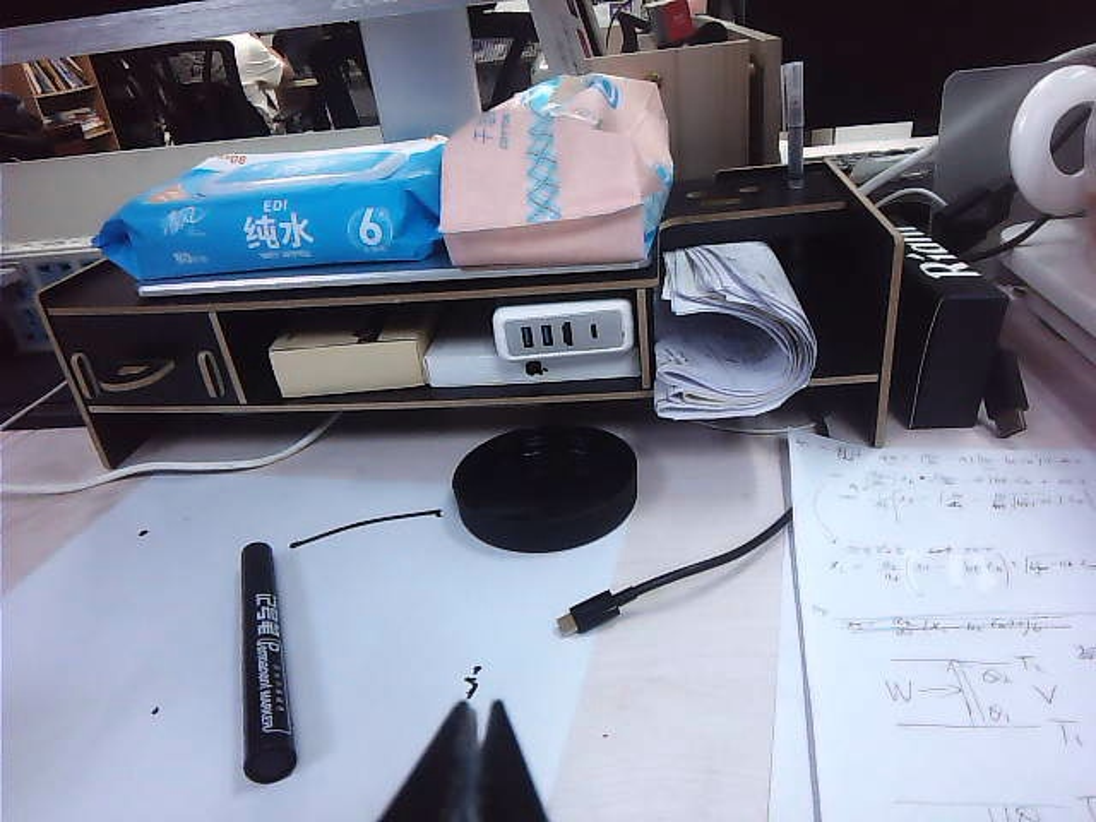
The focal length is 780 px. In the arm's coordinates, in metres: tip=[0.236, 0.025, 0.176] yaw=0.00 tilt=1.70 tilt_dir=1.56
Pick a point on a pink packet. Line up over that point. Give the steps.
Pink packet: pixel (557, 163)
Spot straight below the gripper: below the image
Error right in the image ≈ 0.003 m
Error up in the image ≈ 0.347 m
Image right, in the arm's axes = (cos(yaw), sin(yaw)) = (cos(0.00), sin(0.00)) = (1.000, 0.000)
Image up, in the arm's axes = (-sin(yaw), cos(yaw)) = (0.000, 1.000)
Move = error right × image right + error up × image up = 0.003 × (1.000, 0.000) + 0.347 × (0.000, 1.000) = (0.003, 0.347) m
Target = tip + move = (0.236, 0.025) + (0.003, 0.347) = (0.239, 0.372) m
Length of the move = √(0.003² + 0.347²) = 0.347 m
Already lined up (within 0.02 m)? 0.347 ≥ 0.02, so no
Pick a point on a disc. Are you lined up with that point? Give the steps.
Disc: pixel (545, 488)
Spot straight below the gripper: below the image
Error right in the image ≈ -0.019 m
Error up in the image ≈ 0.288 m
Image right, in the arm's axes = (cos(yaw), sin(yaw)) = (cos(0.00), sin(0.00)) = (1.000, 0.000)
Image up, in the arm's axes = (-sin(yaw), cos(yaw)) = (0.000, 1.000)
Move = error right × image right + error up × image up = -0.019 × (1.000, 0.000) + 0.288 × (0.000, 1.000) = (-0.019, 0.288) m
Target = tip + move = (0.236, 0.025) + (-0.019, 0.288) = (0.217, 0.313) m
Length of the move = √((-0.019)² + 0.288²) = 0.289 m
Lined up (within 0.02 m)? 0.289 ≥ 0.02, so no
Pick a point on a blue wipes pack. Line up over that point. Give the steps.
Blue wipes pack: pixel (276, 213)
Spot straight below the gripper: below the image
Error right in the image ≈ -0.152 m
Error up in the image ≈ 0.355 m
Image right, in the arm's axes = (cos(yaw), sin(yaw)) = (cos(0.00), sin(0.00)) = (1.000, 0.000)
Image up, in the arm's axes = (-sin(yaw), cos(yaw)) = (0.000, 1.000)
Move = error right × image right + error up × image up = -0.152 × (1.000, 0.000) + 0.355 × (0.000, 1.000) = (-0.152, 0.355) m
Target = tip + move = (0.236, 0.025) + (-0.152, 0.355) = (0.084, 0.380) m
Length of the move = √((-0.152)² + 0.355²) = 0.386 m
Already lined up (within 0.02 m)? 0.386 ≥ 0.02, so no
